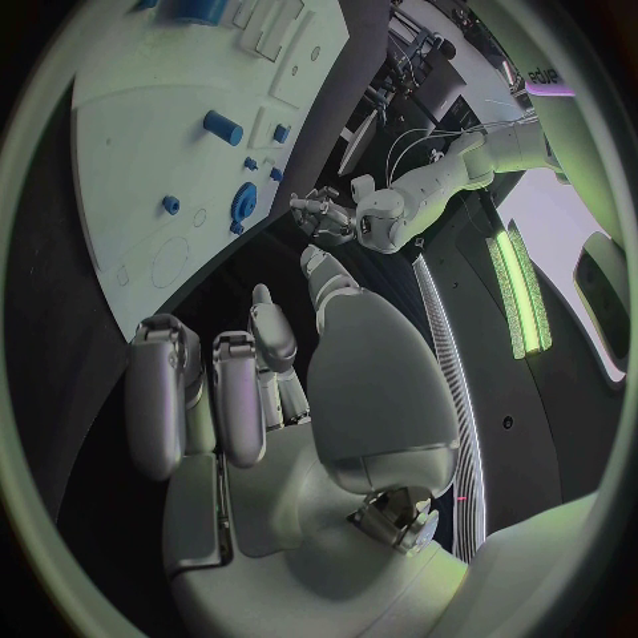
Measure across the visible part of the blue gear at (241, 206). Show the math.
Real span ≈ 7.3 cm
Opposite edges: (231, 228), (253, 184)
Apparent span = √((253 - 231)² + (228 - 184)²) = 49 px
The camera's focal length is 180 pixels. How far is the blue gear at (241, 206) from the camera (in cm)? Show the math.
Distance from the camera = focal length × real span / apparent span = 180 × 7.3 / 49 = 26.8 cm
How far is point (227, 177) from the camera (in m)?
0.201
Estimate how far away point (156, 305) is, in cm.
18.8
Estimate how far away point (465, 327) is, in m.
1.302
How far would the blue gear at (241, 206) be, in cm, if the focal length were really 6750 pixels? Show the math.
Distance from the camera = focal length × real span / apparent span = 6750 × 7.3 / 49 = 1005.6 cm
